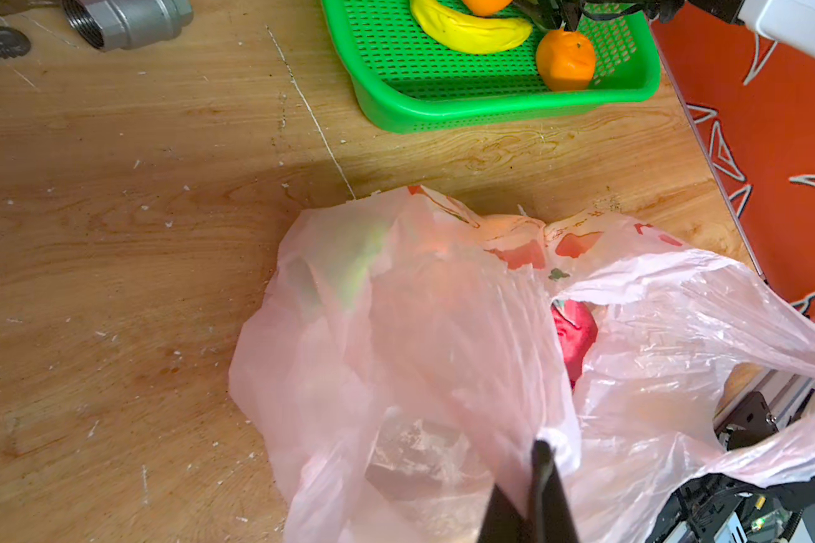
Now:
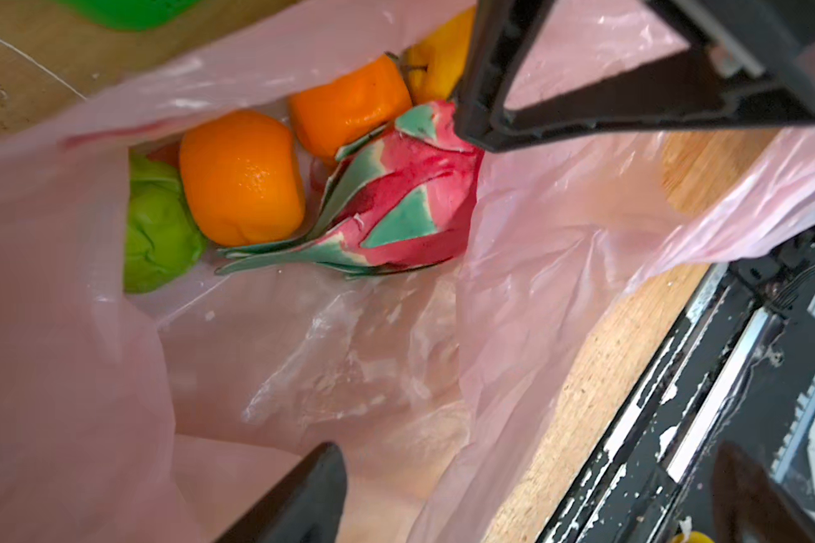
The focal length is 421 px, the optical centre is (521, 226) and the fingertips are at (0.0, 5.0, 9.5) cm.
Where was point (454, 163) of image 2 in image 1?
[572, 336]
